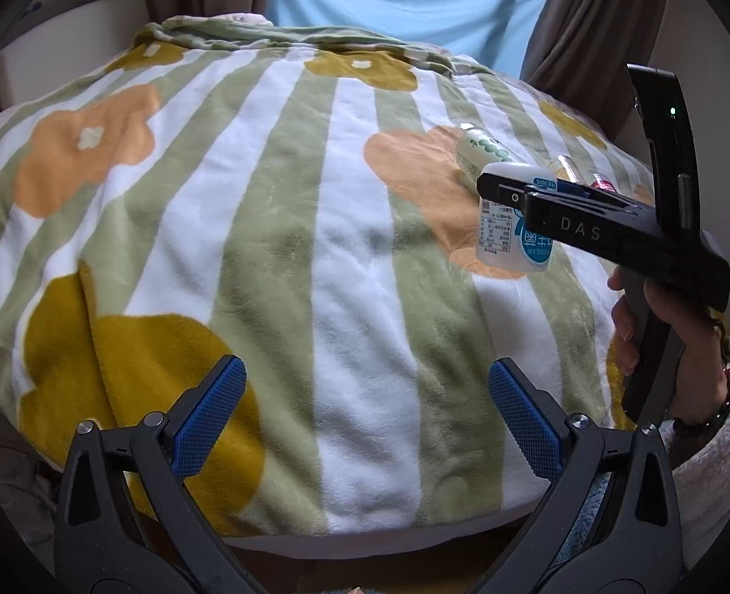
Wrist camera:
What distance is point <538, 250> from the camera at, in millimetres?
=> 173
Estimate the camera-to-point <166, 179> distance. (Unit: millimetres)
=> 237
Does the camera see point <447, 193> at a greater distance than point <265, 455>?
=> Yes
